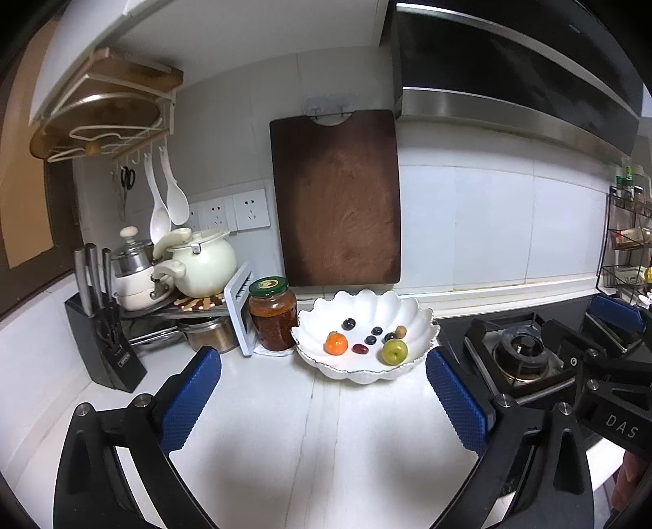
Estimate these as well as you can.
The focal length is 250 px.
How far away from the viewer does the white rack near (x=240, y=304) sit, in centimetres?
48.7 cm

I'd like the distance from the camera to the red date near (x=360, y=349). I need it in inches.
18.8 in

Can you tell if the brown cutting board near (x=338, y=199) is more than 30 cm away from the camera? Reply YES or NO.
YES

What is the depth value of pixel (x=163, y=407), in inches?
2.6 in

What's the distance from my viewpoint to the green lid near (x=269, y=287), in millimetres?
493 mm

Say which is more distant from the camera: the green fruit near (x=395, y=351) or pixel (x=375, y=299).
pixel (x=375, y=299)

